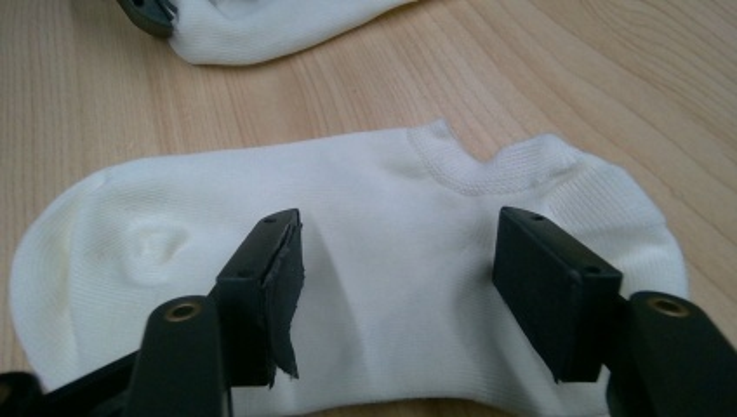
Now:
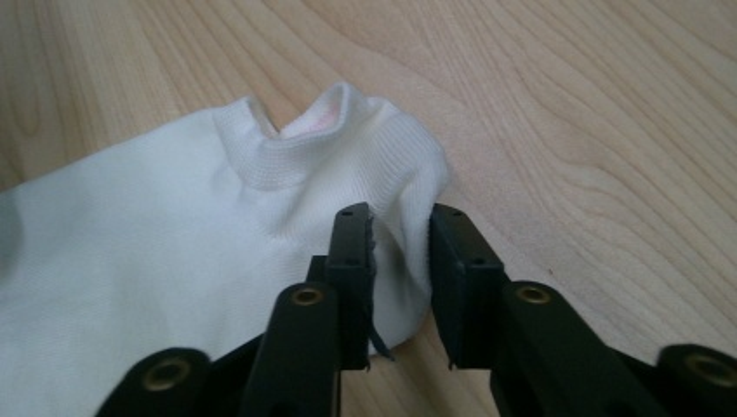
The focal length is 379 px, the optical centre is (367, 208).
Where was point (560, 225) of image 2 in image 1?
[611, 28]
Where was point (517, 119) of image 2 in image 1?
out of view
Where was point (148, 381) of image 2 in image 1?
on the gripper
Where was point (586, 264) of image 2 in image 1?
[631, 51]
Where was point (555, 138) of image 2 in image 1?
out of view
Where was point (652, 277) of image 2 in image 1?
[683, 62]
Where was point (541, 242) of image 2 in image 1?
[597, 36]
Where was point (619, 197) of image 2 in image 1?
[657, 17]
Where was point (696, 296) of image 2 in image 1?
[718, 74]
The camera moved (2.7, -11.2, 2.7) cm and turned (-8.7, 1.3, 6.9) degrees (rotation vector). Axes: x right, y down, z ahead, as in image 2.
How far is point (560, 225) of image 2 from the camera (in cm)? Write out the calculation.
Match in image 1: (611, 28)
Lens distortion: small
With the camera's turn undone = (611, 28) rotated by (8.7, -1.3, -6.9) degrees = (593, -76)
Shift in y = -76 - 225 = -301 px
Pixels from centre = -76 - 208 = -284 px
Depth = (focal length * move down - pixels from centre * move ahead) / shift = (379 * (-11.2) - (-284) * 2.7) / (-301) = (-4244.8 - (-766.8)) / (-301) = -3478 / (-301) = 11.6 cm
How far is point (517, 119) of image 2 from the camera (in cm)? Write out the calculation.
Match in image 1: out of view, so can't triangulate
Estimated depth: about 12.5 cm
